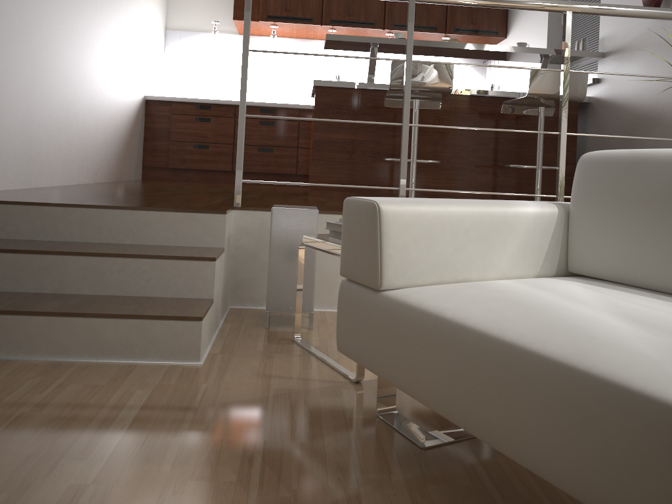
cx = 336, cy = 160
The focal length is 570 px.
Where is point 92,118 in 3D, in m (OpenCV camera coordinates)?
(-1.74, -0.30, 4.11)

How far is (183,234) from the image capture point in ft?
7.65

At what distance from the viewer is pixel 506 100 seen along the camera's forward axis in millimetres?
3995

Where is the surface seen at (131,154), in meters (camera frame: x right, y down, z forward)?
(-1.82, -0.05, 5.13)

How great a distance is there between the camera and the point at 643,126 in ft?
11.1

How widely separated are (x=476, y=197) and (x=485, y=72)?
109 inches

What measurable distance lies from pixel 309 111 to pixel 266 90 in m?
0.82

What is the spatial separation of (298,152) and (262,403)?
13.4 feet

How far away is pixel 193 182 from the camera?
547 cm

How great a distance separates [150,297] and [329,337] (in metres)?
0.68

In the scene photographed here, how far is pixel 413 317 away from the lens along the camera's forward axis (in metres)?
1.17

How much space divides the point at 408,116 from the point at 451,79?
81cm

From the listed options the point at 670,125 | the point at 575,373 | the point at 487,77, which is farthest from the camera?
the point at 487,77

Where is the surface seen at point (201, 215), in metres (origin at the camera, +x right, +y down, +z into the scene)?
(-0.55, 0.23, 2.34)

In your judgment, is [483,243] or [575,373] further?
[483,243]

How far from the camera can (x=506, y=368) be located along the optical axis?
0.94m

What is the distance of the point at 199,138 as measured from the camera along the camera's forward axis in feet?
18.1

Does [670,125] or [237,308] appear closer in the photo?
[237,308]

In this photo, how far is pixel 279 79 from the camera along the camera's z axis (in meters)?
6.20

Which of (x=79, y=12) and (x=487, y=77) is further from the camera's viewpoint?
(x=487, y=77)

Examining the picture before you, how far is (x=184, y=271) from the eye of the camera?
2082 mm

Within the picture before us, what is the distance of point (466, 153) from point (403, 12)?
2221mm

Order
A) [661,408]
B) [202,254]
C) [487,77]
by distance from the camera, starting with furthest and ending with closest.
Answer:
[487,77] → [202,254] → [661,408]
